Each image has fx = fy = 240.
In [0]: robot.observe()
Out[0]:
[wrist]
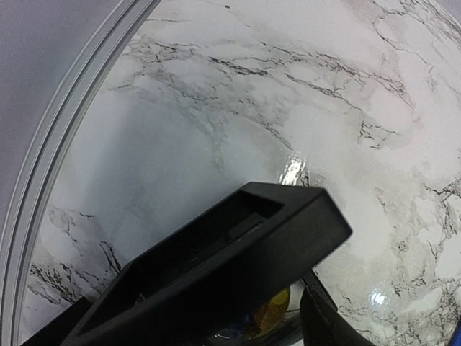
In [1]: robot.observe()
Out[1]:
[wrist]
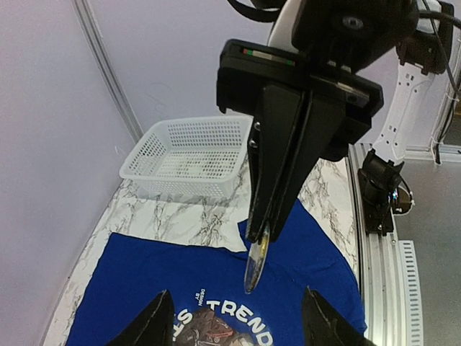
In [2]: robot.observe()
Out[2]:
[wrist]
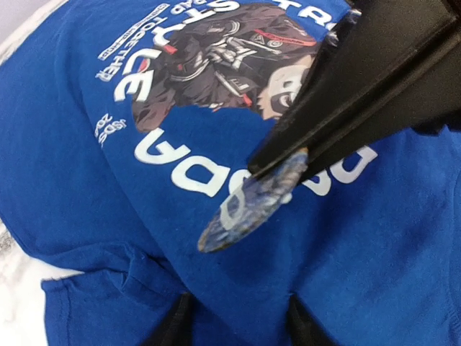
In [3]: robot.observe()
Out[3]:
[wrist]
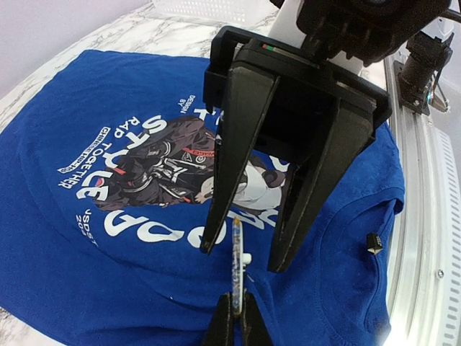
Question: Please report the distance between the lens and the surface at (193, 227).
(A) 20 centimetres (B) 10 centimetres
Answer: (A)

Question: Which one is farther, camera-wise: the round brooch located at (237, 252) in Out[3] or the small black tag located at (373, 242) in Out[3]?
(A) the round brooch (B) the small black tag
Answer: (B)

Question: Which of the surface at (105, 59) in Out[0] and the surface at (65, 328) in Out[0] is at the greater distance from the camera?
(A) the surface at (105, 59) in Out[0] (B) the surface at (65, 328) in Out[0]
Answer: (A)

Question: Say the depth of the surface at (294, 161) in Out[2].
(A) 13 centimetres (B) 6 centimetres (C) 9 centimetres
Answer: (B)

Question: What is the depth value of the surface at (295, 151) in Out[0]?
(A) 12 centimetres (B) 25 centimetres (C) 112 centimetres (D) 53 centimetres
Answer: (A)

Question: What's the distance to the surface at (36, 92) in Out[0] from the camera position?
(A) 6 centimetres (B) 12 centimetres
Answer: (B)

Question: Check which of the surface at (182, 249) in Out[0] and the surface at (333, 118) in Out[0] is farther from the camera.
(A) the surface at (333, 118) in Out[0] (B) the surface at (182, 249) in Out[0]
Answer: (A)

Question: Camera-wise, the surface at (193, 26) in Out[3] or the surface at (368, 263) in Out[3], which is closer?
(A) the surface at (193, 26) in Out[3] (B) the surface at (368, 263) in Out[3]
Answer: (B)

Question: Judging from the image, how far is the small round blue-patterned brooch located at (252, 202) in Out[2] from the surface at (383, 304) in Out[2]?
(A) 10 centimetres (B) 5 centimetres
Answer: (A)

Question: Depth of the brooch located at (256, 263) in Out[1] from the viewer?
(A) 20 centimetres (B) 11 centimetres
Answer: (B)

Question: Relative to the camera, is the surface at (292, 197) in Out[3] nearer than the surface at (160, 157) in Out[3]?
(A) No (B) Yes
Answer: (B)

